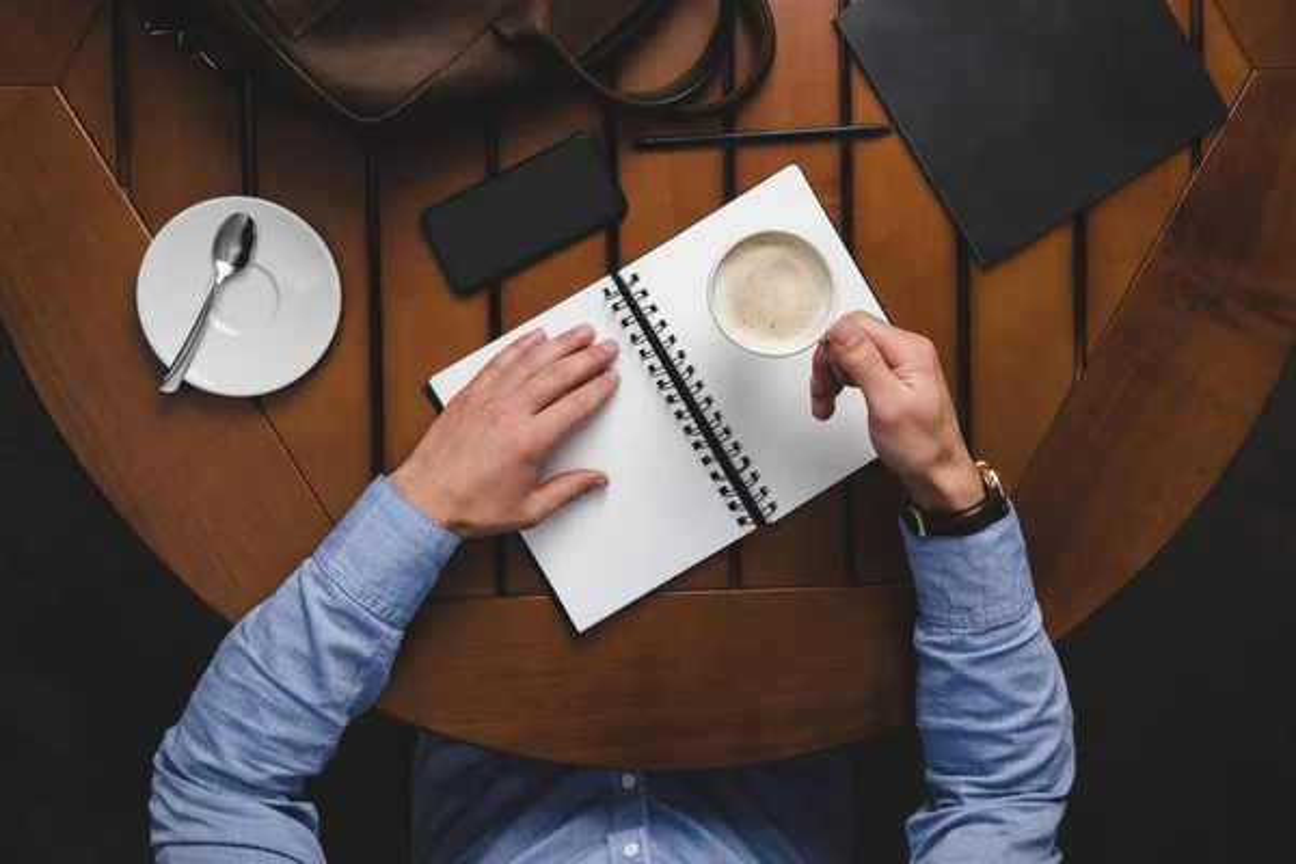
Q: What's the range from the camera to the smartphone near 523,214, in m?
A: 1.376 m
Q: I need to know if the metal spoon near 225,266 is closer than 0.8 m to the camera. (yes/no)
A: no
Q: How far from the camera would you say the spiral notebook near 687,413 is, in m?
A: 1.379 m
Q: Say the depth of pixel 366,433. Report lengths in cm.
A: 138.1 cm
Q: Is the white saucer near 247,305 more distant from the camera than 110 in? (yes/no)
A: no
